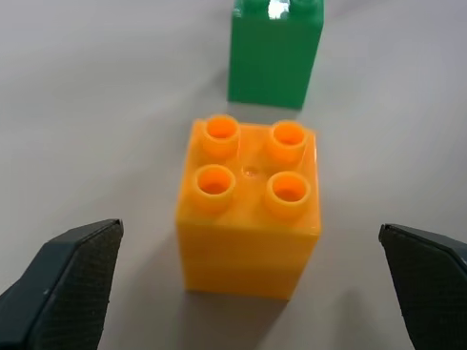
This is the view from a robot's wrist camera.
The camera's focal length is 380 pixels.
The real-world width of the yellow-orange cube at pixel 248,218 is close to 3.4 cm.
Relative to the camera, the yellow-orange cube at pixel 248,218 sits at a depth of 8.8 cm.
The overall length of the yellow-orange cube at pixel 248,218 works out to 4.9 cm.
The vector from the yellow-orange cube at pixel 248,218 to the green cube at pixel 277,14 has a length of 8.5 cm.
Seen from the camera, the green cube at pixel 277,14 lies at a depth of 13.2 cm.
